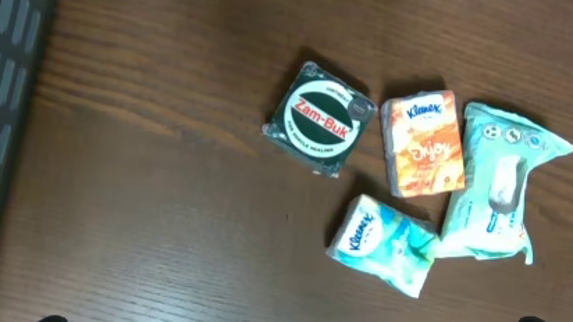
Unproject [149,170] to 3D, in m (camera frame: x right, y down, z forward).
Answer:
(-0.102, 0.007, 0.335)

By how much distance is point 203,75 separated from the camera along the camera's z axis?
344 millimetres

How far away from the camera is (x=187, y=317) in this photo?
0.334 meters

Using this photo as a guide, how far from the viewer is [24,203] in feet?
1.057

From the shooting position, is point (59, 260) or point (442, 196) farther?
point (442, 196)

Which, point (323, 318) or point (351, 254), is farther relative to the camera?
point (323, 318)

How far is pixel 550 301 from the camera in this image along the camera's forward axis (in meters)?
0.374

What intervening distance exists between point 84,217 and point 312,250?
172 millimetres

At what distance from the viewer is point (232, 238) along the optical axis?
341mm

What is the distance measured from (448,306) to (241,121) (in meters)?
0.224

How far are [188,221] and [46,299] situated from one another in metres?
0.116

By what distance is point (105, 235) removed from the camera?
0.329m

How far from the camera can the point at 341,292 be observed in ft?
1.149

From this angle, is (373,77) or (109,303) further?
(373,77)

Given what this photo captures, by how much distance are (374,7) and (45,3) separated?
23.6 centimetres

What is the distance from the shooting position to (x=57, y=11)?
0.332m

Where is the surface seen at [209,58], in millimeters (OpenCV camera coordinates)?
(-58, -77, 345)

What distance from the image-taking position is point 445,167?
337 millimetres

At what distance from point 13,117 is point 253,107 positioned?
0.160 m

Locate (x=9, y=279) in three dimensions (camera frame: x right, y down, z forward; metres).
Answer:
(-0.199, 0.085, 0.318)

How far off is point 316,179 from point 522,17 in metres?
0.221
